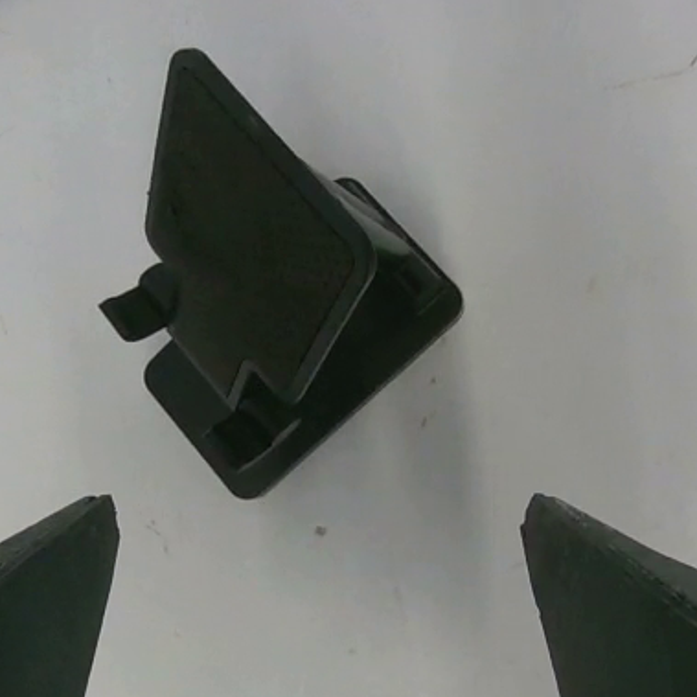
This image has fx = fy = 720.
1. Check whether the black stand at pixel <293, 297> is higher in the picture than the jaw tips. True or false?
True.
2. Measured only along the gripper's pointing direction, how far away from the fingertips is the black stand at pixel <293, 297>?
50 mm forward.
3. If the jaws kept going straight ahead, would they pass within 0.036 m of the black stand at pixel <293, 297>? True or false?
true
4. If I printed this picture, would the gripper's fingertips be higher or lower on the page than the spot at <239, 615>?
Higher.
